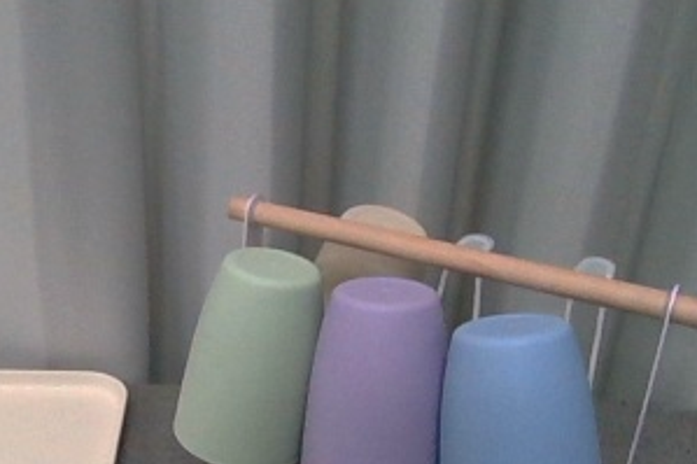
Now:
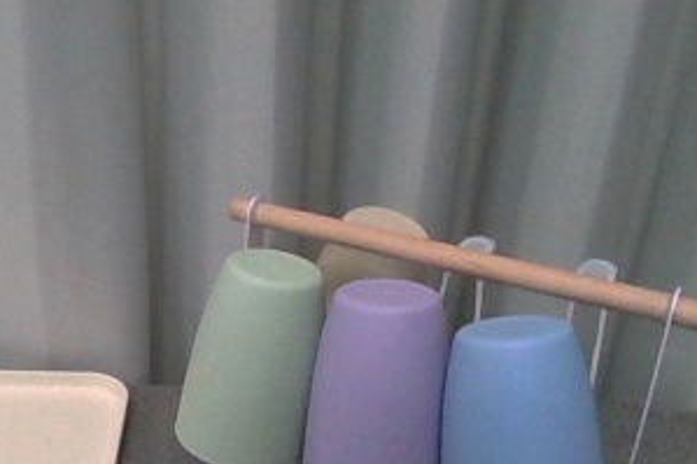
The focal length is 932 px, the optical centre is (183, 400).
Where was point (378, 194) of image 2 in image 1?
[377, 192]
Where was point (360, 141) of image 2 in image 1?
[358, 139]
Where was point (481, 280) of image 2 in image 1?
[479, 278]
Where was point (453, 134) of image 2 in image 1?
[451, 132]
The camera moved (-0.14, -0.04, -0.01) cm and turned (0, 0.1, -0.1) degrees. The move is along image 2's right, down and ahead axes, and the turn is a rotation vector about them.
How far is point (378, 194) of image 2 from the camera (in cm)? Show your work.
In image 1: (377, 192)
Lens distortion: small
With the camera's turn undone = (377, 192) rotated by (0, -0.1, 0.1) degrees = (376, 192)
Shift in x = 376 - 378 = -2 px, too small to triangulate
Estimated depth: about 65.2 cm
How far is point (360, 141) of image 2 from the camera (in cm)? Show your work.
In image 1: (358, 139)
Lens distortion: small
With the camera's turn undone = (358, 139) rotated by (0, -0.1, 0.1) degrees = (357, 139)
Shift in x = 357 - 360 = -3 px, too small to triangulate
Estimated depth: about 64.6 cm
